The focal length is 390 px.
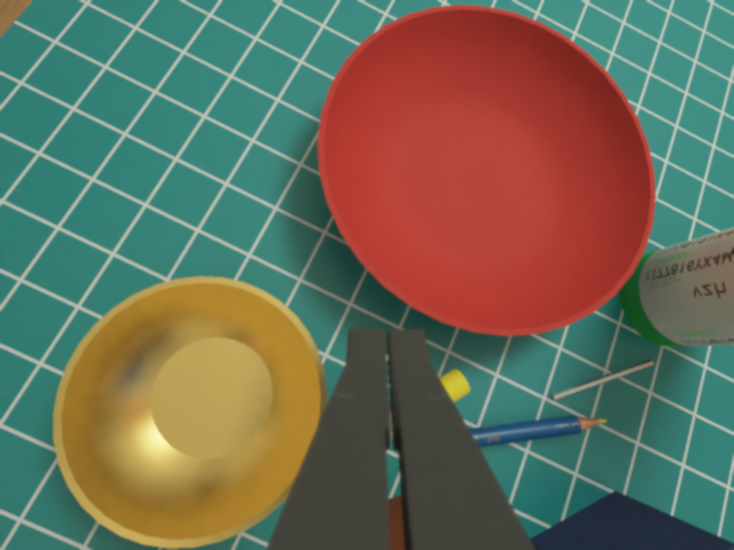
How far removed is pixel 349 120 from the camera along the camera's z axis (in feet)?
0.696

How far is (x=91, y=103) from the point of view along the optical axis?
217 mm

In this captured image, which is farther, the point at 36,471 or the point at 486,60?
the point at 486,60

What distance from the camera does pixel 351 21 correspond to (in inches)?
9.94

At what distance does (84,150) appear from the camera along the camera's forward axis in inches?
8.32

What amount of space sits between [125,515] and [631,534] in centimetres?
22.2

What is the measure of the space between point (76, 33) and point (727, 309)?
1.211 feet

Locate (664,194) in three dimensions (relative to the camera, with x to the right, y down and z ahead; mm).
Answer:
(199, -54, 262)

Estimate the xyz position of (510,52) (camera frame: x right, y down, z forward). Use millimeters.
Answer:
(86, -134, 235)

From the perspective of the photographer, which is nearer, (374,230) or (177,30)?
(374,230)

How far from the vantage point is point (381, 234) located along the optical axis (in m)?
0.212

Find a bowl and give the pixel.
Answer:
(188, 411)

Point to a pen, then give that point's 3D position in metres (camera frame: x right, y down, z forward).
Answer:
[532, 430], at (0.088, 0.082, 0.208)

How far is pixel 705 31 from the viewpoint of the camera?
29.7cm

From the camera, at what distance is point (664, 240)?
25.5cm

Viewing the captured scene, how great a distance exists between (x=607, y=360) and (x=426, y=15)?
222 mm

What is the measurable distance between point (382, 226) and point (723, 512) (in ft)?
0.834

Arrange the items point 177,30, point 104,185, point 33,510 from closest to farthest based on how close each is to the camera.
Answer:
point 33,510 < point 104,185 < point 177,30

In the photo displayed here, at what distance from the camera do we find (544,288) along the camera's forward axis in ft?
0.707
